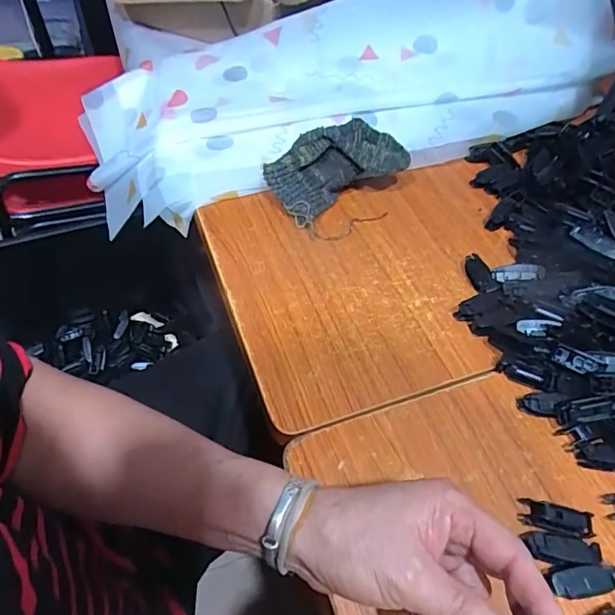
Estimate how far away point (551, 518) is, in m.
0.34
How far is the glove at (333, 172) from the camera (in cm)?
51.8
